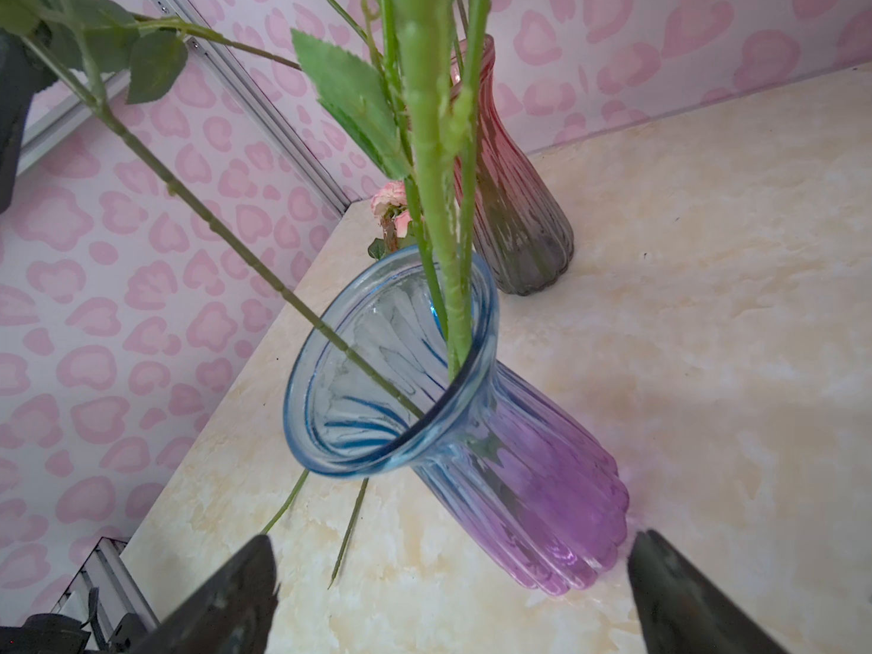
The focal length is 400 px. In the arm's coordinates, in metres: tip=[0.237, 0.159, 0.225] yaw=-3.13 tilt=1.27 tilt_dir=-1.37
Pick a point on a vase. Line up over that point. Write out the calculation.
Vase: at (519, 473)
Where the gripper would land: (641, 649)
Error right in the image ≈ -0.011 m
Error up in the image ≈ 0.053 m
Image right, in the arm's axes = (cos(yaw), sin(yaw)) = (cos(-3.13), sin(-3.13)) = (-1.000, -0.012)
Image up, in the arm's axes = (-sin(yaw), cos(yaw)) = (0.012, -1.000)
Move = error right × image right + error up × image up = -0.011 × (-1.000, -0.012) + 0.053 × (0.012, -1.000) = (0.012, -0.053) m
New position = tip + move = (0.237, 0.159) + (0.012, -0.053) = (0.249, 0.106) m
Length of the move = √(0.012² + (-0.053)²) = 0.054 m
Lined up before the move (within 0.02 m)? 0.054 ≥ 0.02, so no
